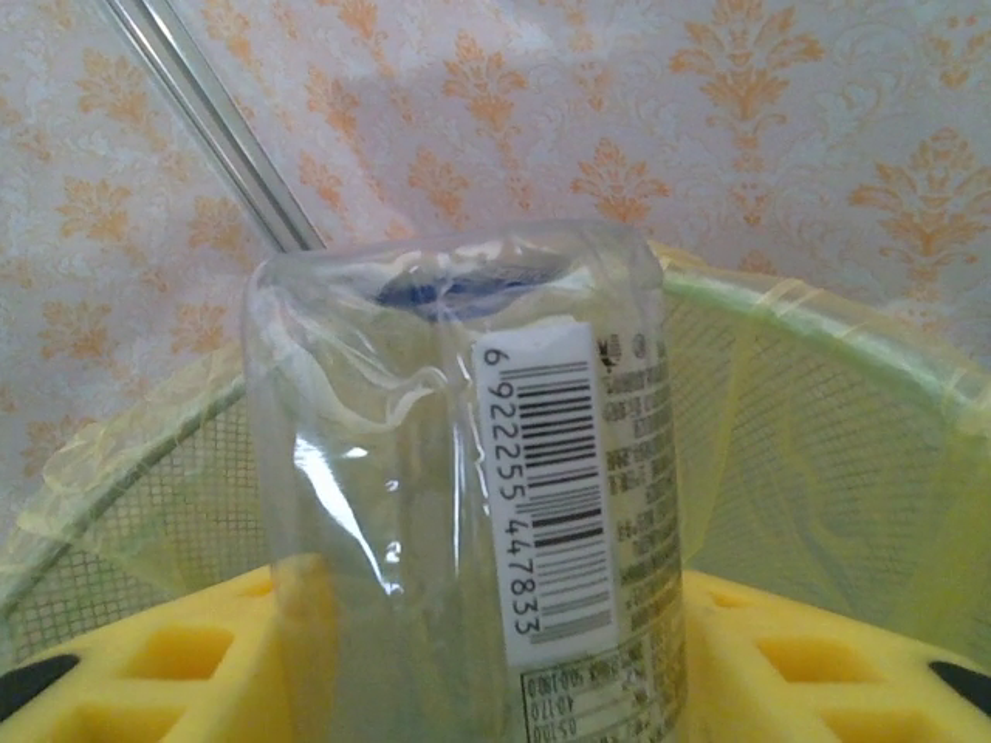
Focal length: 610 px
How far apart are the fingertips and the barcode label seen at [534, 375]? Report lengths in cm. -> 4.7 centimeters
